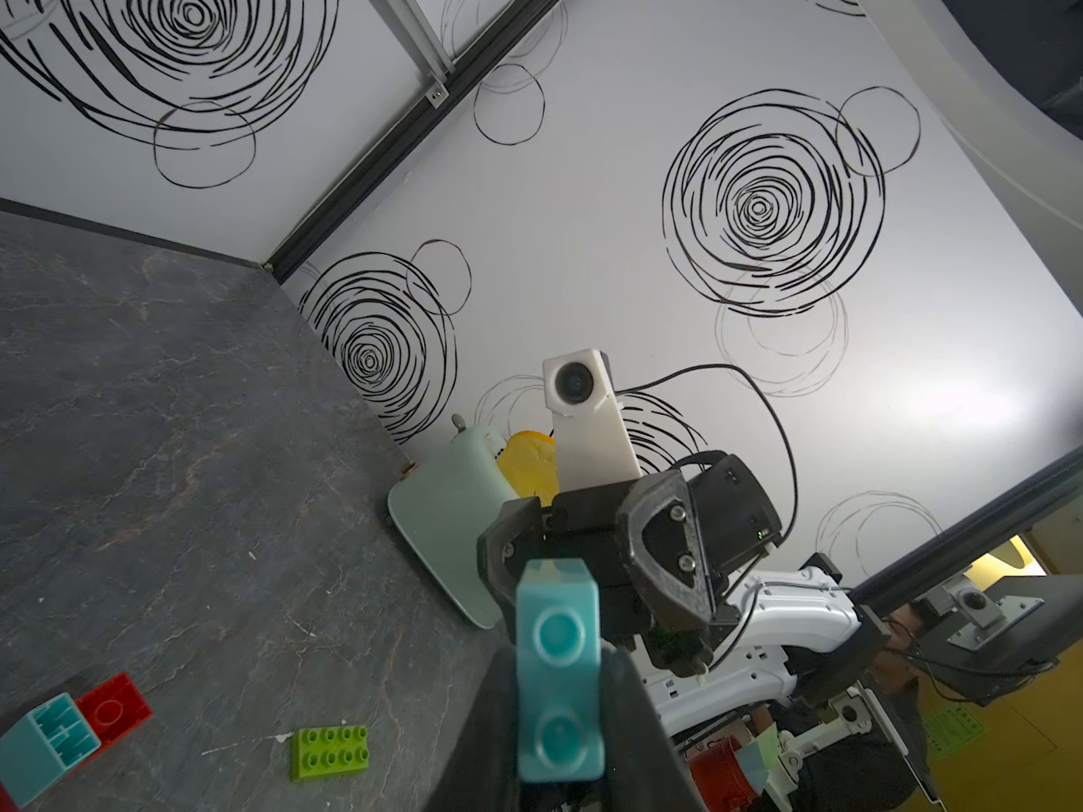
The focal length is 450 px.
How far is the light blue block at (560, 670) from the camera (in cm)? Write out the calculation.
Physical size ≈ 1.3 cm
Edge pixels: (517, 671), (599, 670)
Size in the image = √((599 − 517)² + (671 − 670)²) = 82 px
Distance from the camera = focal length × physical size ÷ size in the image = 450 × 1.3 ÷ 82 = 7.1 cm
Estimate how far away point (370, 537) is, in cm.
57.2
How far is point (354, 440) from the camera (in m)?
0.67
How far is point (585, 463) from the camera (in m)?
0.26
